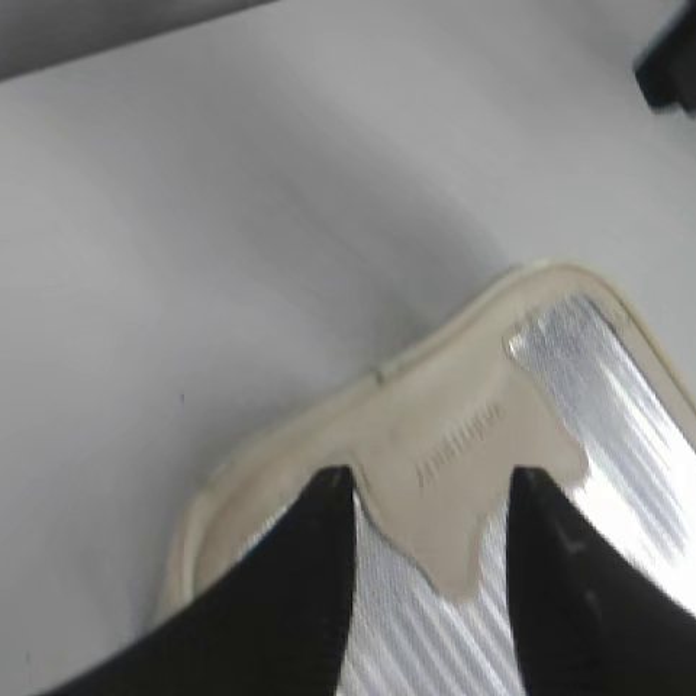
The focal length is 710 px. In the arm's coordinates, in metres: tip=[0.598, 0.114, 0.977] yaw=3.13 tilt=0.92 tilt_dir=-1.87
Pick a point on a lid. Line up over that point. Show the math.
Lid: pixel (460, 450)
Going straight down, the gripper lands at: (244, 639)
Gap right in the image: about 0.039 m
Gap up in the image: about 0.042 m
Image right, in the arm's axes = (cos(yaw), sin(yaw)) = (cos(3.13), sin(3.13)) = (-1.000, 0.012)
Image up, in the arm's axes = (-sin(yaw), cos(yaw)) = (-0.012, -1.000)
Move = gap right * image right + gap up * image up = 0.039 * (-1.000, 0.012) + 0.042 * (-0.012, -1.000) = (-0.040, -0.042) m
Goal = tip + move = (0.598, 0.114) + (-0.040, -0.042) = (0.558, 0.072) m
Distance to move = sqrt((-0.040)^2 + (-0.042)^2) = 0.058 m
Lined up to begin with (within 0.02 m)? 0.058 >= 0.02, so no
